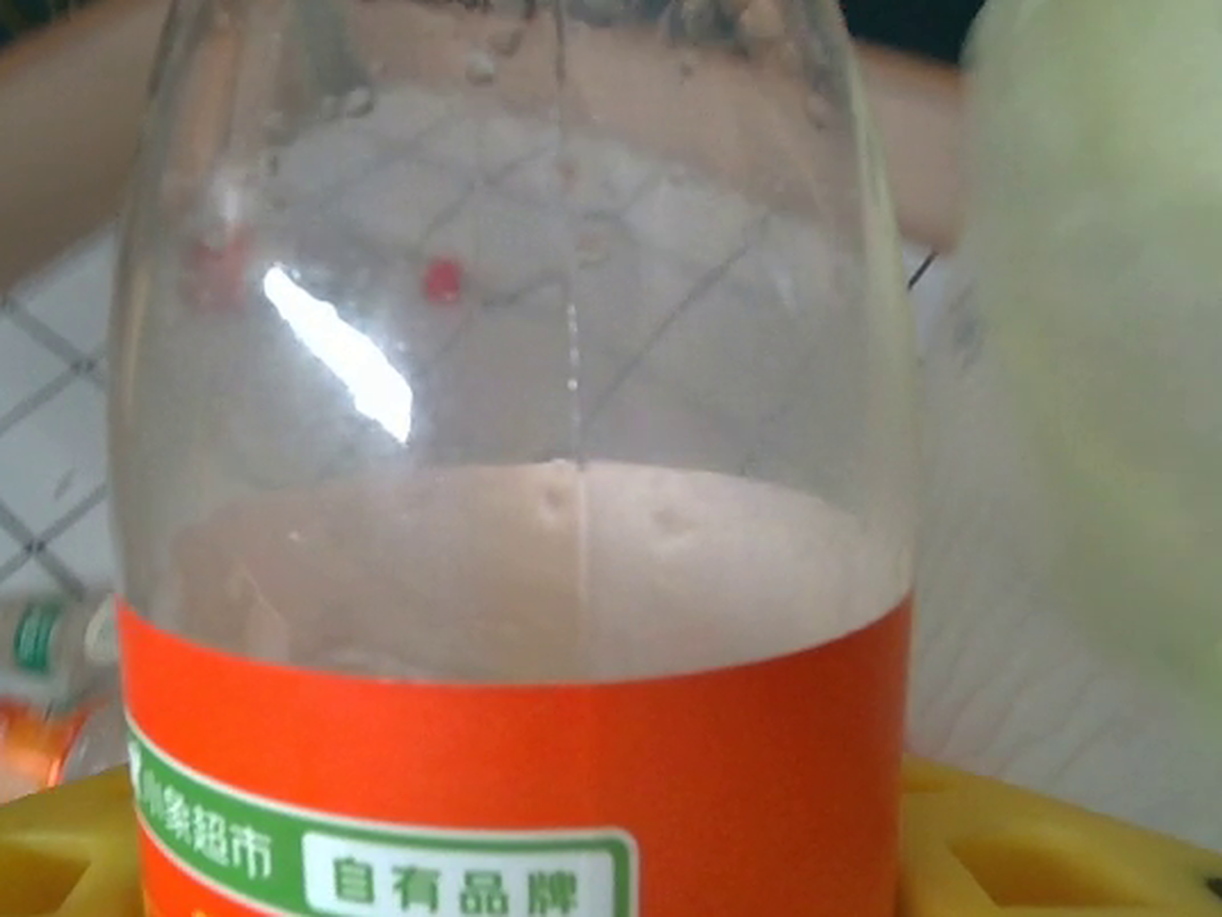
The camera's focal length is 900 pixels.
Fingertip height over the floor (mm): 311
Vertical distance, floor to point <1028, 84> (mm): 294
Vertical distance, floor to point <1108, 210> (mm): 296
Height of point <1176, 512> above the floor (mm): 250
